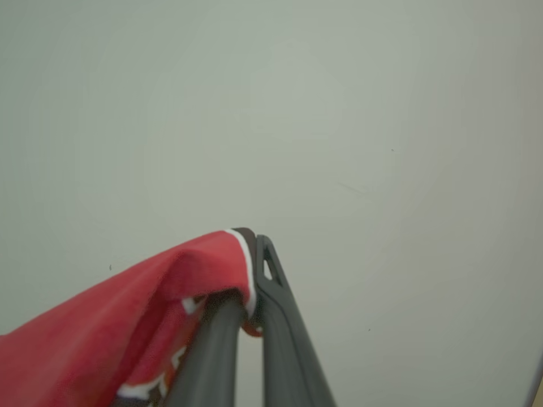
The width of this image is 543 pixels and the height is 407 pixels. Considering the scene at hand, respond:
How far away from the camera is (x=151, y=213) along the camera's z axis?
0.42m

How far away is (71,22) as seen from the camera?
369 millimetres

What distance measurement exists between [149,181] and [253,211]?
0.568 feet

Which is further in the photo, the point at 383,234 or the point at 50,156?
the point at 383,234

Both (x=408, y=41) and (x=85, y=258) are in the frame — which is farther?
(x=408, y=41)

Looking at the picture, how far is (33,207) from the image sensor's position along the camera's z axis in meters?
0.36

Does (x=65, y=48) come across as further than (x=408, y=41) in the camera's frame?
No

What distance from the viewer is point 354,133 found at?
1.652 feet

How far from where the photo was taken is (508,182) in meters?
0.53

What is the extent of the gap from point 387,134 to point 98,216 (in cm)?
49.4

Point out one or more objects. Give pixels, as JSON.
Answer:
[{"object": "red jersey", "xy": [120, 333]}]

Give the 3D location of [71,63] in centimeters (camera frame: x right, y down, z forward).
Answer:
(-27.6, -19.4, 37.2)

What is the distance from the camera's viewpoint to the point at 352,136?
50.3 centimetres

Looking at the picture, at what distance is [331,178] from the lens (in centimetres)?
50.6

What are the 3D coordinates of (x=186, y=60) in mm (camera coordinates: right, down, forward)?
(-127, -213, 420)

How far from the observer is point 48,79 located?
364 millimetres

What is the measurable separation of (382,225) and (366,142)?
154 millimetres

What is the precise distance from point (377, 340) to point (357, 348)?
0.04 meters
